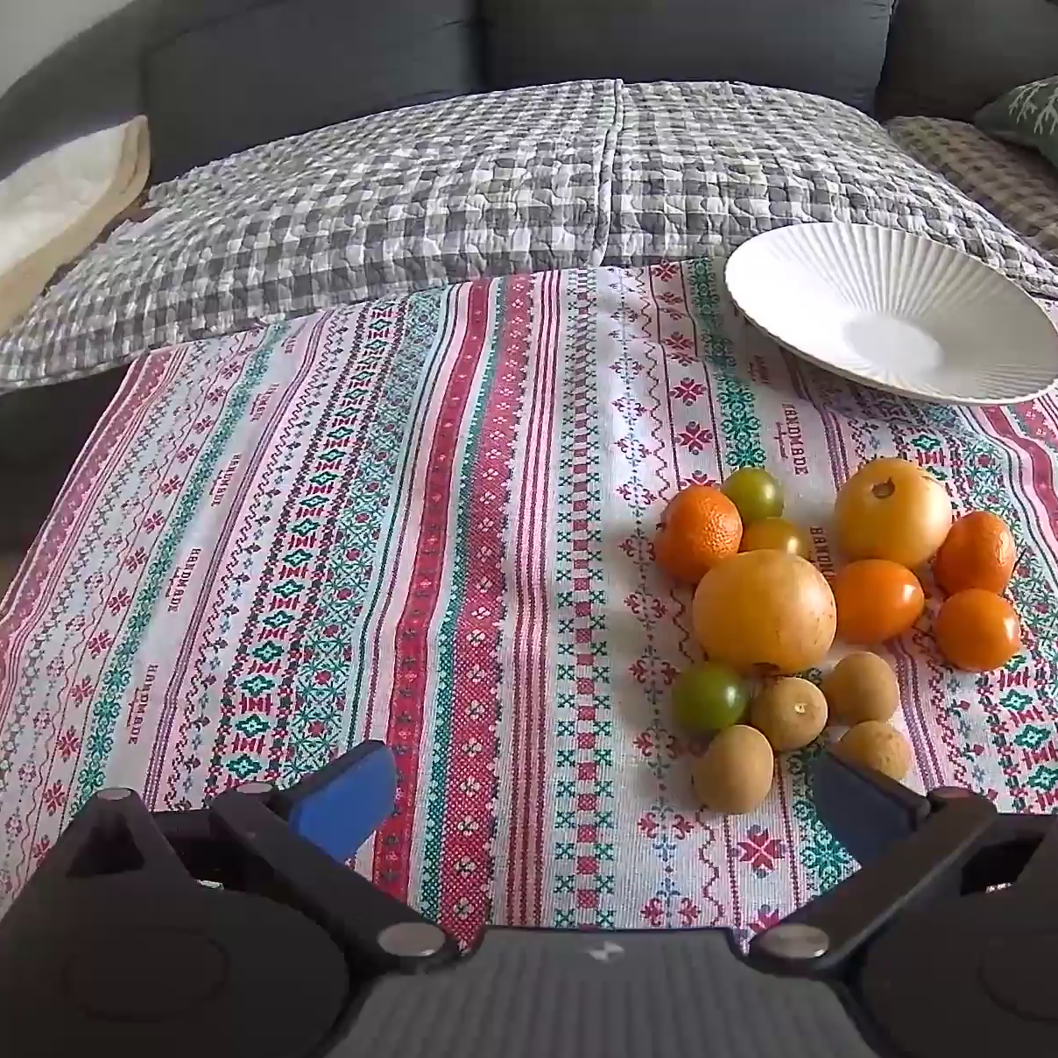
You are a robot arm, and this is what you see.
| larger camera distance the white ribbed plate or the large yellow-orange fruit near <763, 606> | the white ribbed plate |
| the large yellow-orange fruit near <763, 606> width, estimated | 0.050 meters |
